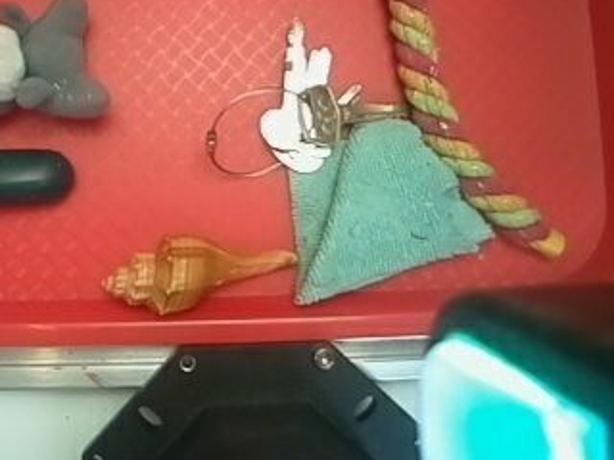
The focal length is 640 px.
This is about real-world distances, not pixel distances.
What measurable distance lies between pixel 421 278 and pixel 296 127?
0.09m

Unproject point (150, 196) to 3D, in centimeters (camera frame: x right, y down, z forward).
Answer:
(-7.0, -1.5, 28.5)

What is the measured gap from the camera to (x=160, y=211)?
0.29 metres

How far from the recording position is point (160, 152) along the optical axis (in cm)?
28.5

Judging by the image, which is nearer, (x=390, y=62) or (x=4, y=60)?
(x=4, y=60)

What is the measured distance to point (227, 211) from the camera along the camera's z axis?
292mm

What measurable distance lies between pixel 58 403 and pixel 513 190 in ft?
0.75

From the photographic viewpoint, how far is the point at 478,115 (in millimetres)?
313

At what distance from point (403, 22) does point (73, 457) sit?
247 mm

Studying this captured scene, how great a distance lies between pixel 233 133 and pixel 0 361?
14.7 cm

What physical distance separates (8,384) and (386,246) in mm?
180

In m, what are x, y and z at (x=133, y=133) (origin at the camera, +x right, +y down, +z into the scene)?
(-0.079, -0.044, 0.282)

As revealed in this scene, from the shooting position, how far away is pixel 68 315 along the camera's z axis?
27.1 centimetres

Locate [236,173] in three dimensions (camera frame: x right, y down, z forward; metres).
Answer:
(-0.031, -0.026, 0.291)

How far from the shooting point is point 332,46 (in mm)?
299

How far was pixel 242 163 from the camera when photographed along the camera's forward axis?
29.2cm

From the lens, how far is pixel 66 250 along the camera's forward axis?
27.8cm

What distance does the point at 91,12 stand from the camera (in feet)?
0.91

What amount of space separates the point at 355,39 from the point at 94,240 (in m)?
0.15

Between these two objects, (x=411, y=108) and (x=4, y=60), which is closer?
(x=4, y=60)
